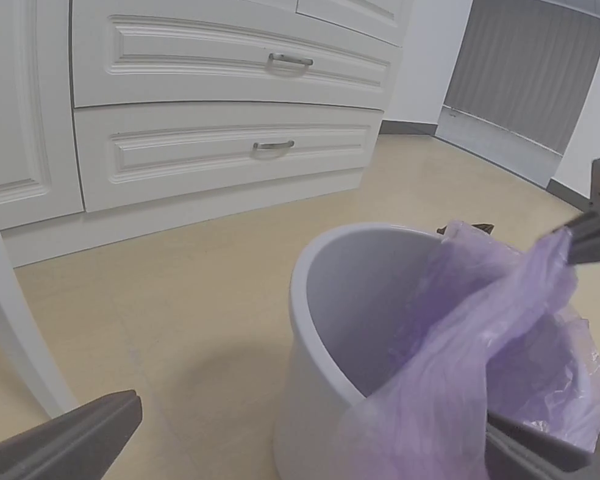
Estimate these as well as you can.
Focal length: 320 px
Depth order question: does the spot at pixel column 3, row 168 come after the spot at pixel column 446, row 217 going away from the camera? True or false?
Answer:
false
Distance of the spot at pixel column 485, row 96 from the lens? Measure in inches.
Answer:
207.1
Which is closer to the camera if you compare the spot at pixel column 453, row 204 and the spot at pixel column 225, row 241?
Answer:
spot at pixel column 225, row 241
